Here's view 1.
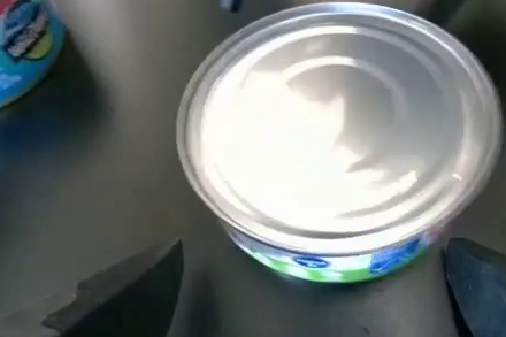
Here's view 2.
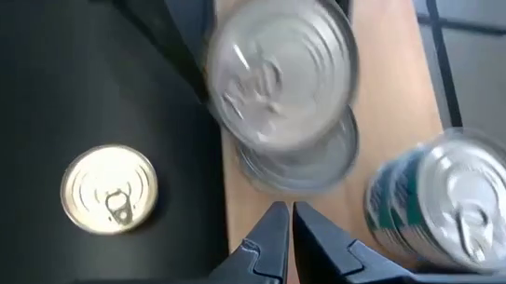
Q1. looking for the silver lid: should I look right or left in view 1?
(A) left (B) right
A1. (B)

